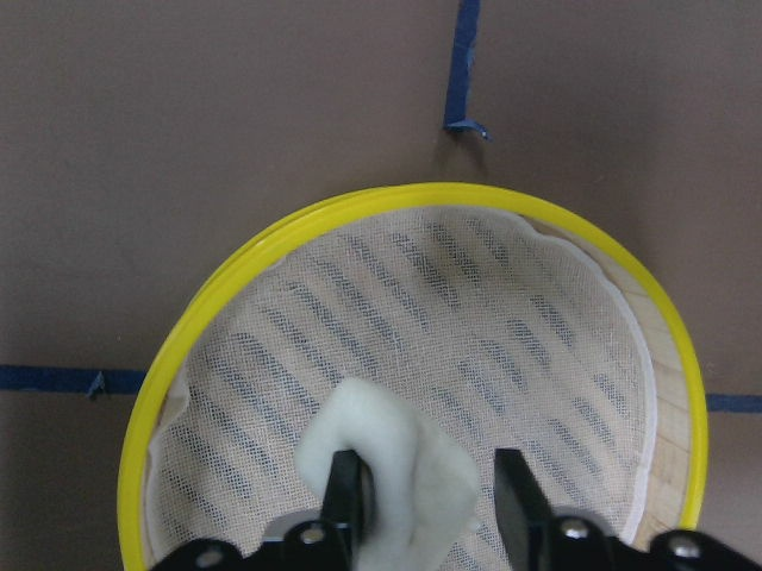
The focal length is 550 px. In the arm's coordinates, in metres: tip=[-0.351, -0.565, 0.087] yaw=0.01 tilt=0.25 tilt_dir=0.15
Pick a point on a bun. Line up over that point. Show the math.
Bun: pixel (411, 457)
Where the gripper would land: (420, 476)
Error right in the image ≈ -0.004 m
Error up in the image ≈ 0.008 m
Image right, in the arm's axes = (cos(yaw), sin(yaw)) = (cos(0.01), sin(0.01)) = (1.000, 0.010)
Image up, in the arm's axes = (-sin(yaw), cos(yaw)) = (-0.010, 1.000)
Move = error right · image right + error up · image up = -0.004 · (1.000, 0.010) + 0.008 · (-0.010, 1.000) = (-0.004, 0.008) m
Goal = tip + move = (-0.351, -0.565) + (-0.004, 0.008) = (-0.355, -0.557) m
Distance to move = √((-0.004)² + 0.008²) = 0.009 m
Lined up already (within 0.02 m)? 0.009 < 0.02, so yes
